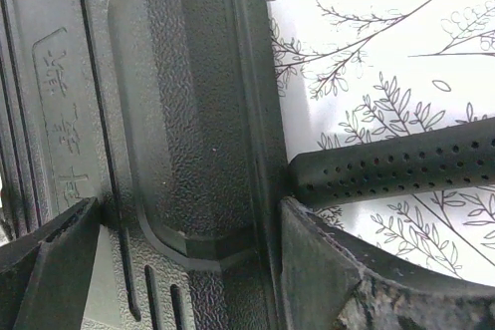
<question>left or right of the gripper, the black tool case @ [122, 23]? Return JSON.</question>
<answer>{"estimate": "left"}</answer>
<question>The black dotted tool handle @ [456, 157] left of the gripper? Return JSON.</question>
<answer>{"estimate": false}</answer>
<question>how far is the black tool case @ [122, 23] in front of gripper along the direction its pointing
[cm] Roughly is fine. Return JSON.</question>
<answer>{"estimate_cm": 3}</answer>
